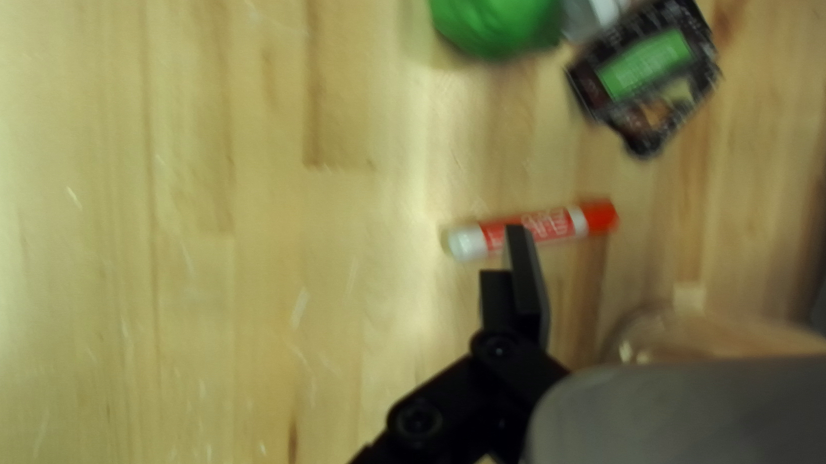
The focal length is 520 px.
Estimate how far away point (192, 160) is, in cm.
25.4
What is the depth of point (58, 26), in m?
0.224
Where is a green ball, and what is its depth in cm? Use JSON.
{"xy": [498, 28], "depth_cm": 24.7}
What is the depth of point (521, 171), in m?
0.331
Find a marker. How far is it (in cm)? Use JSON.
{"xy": [563, 223], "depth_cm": 33.3}
